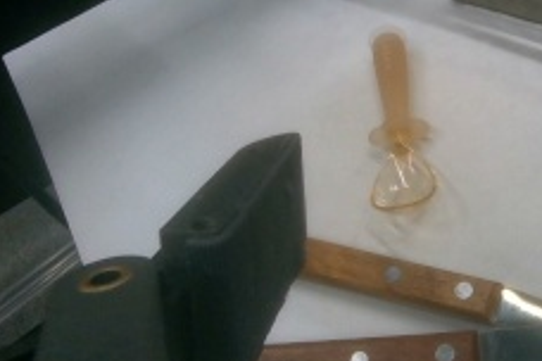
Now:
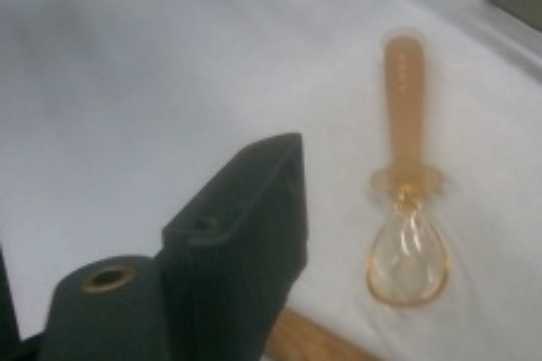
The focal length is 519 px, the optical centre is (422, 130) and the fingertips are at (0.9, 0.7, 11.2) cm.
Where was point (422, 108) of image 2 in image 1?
[407, 82]
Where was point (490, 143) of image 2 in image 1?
[466, 97]
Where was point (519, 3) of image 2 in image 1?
out of view
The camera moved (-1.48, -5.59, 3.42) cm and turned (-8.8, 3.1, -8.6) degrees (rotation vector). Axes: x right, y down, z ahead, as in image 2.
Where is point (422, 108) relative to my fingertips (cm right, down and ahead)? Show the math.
Match in image 1: (407, 82)
Lens distortion: small
With the camera's turn undone = (407, 82) rotated by (8.8, -3.1, 8.6) degrees = (392, -4)
Shift in y = -4 - 108 = -112 px
Pixels from centre = -4 - 130 = -134 px
Depth = (focal length * move down - pixels from centre * move ahead) / shift = (519 * (-5.59) - (-134) * 3.42) / (-112) = (-2901.21 - (-458.28)) / (-112) = -2442.93 / (-112) = 21.8 cm
Right of the camera = (x - centre x) * depth / focal length = (422 - 422) * 21.8 / 519 = 0.0 cm
Down from the camera = (y - centre y) * depth / focal length = (108 - 130) * 21.8 / 519 = -0.9 cm
Offset = (right, down, depth) - fingertips = (0.0, -0.9, 21.8) - (0.9, 0.7, 11.2) = (-0.9, -1.6, 10.6) cm
Would the fingertips close on that exact spot? no
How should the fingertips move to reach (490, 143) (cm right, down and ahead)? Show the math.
Match in image 1: (466, 97)
Lens distortion: small
With the camera's turn undone = (466, 97) rotated by (8.8, -3.1, 8.6) degrees = (449, 21)
Shift in y = 21 - 143 = -122 px
Pixels from centre = 21 - 130 = -109 px
Depth = (focal length * move down - pixels from centre * move ahead) / shift = (519 * (-5.59) - (-109) * 3.42) / (-122) = (-2901.21 - (-372.78)) / (-122) = -2528.43 / (-122) = 20.7 cm
Right of the camera = (x - centre x) * depth / focal length = (490 - 422) * 20.7 / 519 = 2.7 cm
Down from the camera = (y - centre y) * depth / focal length = (143 - 130) * 20.7 / 519 = 0.5 cm
Offset = (right, down, depth) - fingertips = (2.7, 0.5, 20.7) - (0.9, 0.7, 11.2) = (1.8, -0.2, 9.5) cm
Would the fingertips close on that exact spot? no
